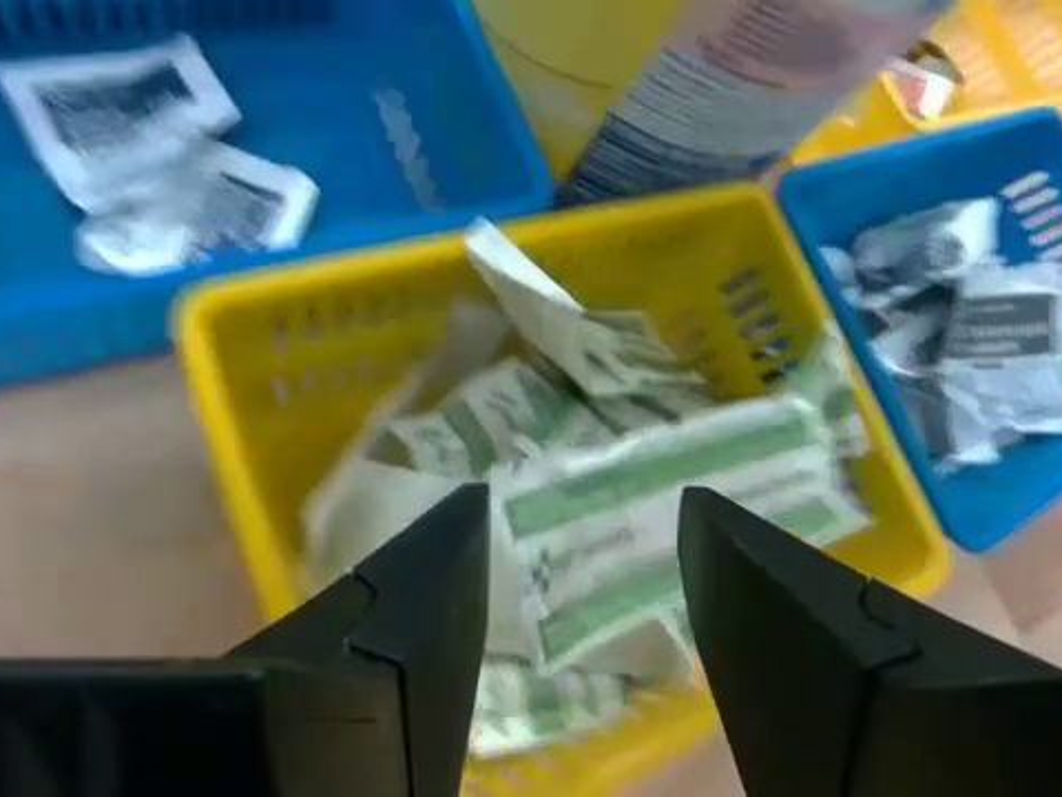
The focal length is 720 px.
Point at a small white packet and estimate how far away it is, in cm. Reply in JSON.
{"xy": [116, 111], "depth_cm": 19.0}
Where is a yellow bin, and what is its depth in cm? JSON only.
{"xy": [304, 335], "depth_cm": 15.5}
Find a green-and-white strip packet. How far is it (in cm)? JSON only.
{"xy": [534, 709], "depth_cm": 14.8}
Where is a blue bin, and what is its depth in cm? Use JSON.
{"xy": [1016, 153], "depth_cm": 26.6}
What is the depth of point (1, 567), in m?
0.156
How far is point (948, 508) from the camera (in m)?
0.182
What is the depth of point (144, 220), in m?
0.184
